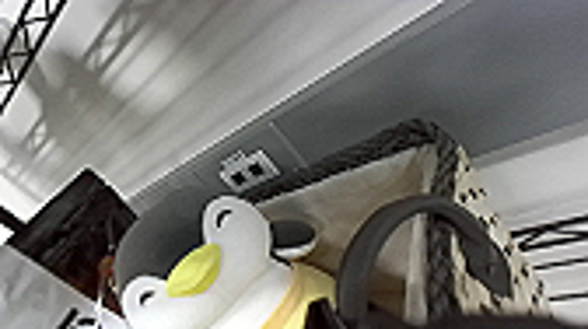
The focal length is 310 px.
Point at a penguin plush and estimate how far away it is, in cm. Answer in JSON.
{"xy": [208, 274], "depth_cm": 19.0}
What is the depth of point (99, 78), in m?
0.390
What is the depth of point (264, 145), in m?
0.331
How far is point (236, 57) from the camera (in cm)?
32.0
